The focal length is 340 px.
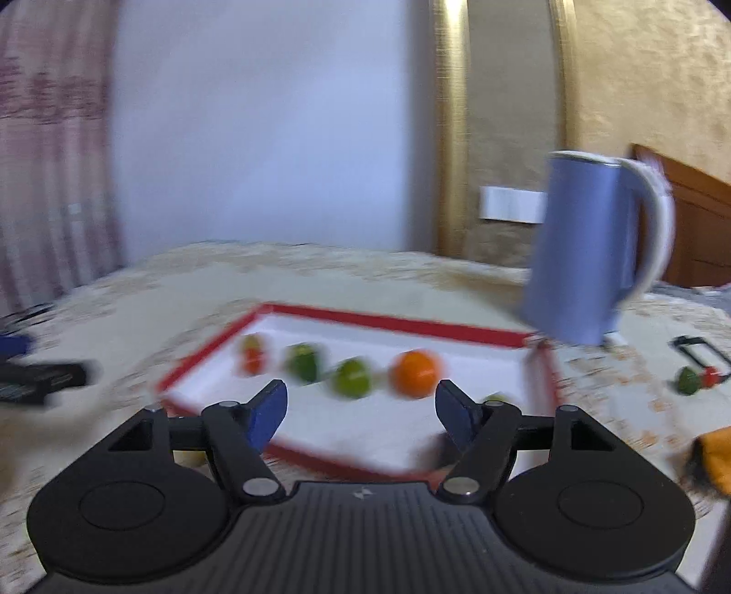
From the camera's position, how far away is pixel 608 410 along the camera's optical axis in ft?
0.809

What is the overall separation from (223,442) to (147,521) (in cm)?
3.0

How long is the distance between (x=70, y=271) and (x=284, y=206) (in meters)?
0.875

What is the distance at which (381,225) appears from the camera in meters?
1.003

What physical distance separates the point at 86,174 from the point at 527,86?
4.984 feet

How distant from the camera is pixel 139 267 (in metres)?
0.668

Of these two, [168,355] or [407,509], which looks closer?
[407,509]

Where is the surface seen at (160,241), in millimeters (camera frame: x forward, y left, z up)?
(1113, 759, 242)

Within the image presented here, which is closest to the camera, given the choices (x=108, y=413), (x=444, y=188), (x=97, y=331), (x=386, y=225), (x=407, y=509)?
(x=407, y=509)

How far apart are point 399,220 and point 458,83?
17.24 inches

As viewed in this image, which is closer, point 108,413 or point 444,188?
point 108,413

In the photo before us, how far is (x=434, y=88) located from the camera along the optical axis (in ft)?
2.489

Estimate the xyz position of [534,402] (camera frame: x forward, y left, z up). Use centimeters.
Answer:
(26.5, -15.2, -8.5)

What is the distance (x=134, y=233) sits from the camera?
1118 millimetres

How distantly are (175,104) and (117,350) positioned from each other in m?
1.004

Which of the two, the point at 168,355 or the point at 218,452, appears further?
the point at 168,355

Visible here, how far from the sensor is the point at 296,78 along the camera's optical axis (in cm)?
85.3

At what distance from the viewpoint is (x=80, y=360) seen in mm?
318

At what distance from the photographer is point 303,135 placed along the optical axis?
923 mm

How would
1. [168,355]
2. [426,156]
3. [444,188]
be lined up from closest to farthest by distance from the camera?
[168,355], [444,188], [426,156]

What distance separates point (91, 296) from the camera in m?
0.511

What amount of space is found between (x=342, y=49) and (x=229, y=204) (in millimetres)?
614

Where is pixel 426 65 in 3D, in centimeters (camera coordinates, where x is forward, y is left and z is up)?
(79.1, -18.3, 68.6)
